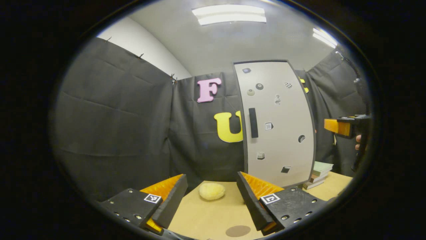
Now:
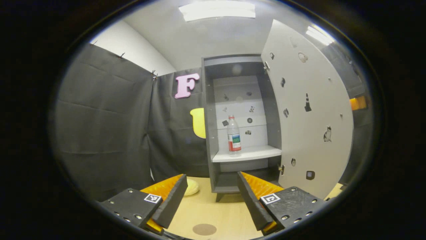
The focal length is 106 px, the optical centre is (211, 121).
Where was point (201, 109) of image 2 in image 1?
[226, 113]
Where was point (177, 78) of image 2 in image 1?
[198, 82]
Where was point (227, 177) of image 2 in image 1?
hidden
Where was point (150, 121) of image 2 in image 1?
[171, 124]
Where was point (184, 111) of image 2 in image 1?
[208, 115]
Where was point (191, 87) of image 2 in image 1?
[214, 92]
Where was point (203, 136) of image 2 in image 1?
[229, 140]
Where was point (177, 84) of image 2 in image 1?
[199, 88]
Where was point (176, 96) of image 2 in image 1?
[198, 100]
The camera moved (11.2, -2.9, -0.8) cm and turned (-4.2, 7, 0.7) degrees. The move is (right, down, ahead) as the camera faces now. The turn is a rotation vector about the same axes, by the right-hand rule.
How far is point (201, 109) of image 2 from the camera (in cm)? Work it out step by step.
Same point in image 1: (226, 113)
Lens distortion: small
Without the rotation = (226, 113) rotated by (4.2, -7, -0.7) degrees = (213, 105)
Parallax in x = 213 - 201 = 12 px
Pixels from centre = 213 - 211 = 2 px
Depth = (focal length · move right - pixels from centre · move ahead) / parallax = (106 · 11.2 - 2 · (-0.8)) / 12 = (1187.2 - (-1.6)) / 12 = 1188.8 / 12 = 99.1 cm
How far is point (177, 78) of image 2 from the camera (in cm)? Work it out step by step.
Same point in image 1: (198, 82)
Lens distortion: too large to triangulate
Estimated depth ≈ 117.7 cm
